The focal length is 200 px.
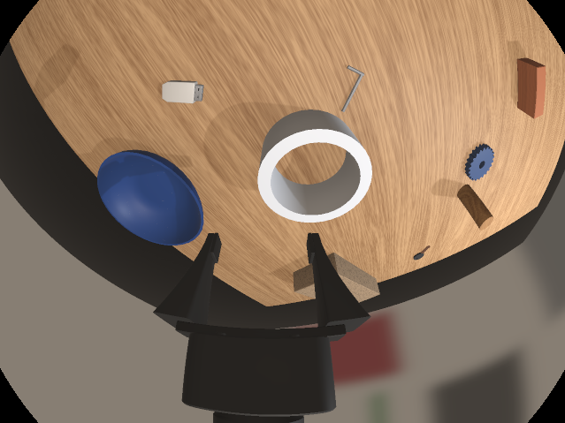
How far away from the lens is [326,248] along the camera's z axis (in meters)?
0.317

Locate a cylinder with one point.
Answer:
(475, 207)

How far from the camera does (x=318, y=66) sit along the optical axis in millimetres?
134

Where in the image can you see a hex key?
(355,86)

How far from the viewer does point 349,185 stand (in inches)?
7.20

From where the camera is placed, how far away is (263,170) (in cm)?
15.4

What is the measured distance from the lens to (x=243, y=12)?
99mm

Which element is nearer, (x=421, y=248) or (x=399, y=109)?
(x=399, y=109)

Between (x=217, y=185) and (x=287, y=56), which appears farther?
(x=217, y=185)

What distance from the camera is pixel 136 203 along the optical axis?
22.7 centimetres

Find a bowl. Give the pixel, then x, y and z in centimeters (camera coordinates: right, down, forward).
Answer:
[150,197], at (-17.5, -1.9, 22.8)

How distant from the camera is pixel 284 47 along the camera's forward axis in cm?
12.2

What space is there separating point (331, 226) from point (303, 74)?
0.200 m

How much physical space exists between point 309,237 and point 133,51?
226 mm

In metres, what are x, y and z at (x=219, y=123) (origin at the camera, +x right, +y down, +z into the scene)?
(-0.059, -0.083, 0.170)

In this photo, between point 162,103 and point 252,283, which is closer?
point 162,103

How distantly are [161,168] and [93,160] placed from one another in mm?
122

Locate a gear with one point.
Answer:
[476,159]

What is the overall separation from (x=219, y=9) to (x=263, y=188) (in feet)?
0.526

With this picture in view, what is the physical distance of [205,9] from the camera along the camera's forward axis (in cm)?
9.2

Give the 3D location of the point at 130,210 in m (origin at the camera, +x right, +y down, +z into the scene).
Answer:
(-0.210, -0.001, 0.223)

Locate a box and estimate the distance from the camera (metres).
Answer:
(347,273), 0.323 metres

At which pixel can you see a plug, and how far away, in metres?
(182, 91), 0.137 metres
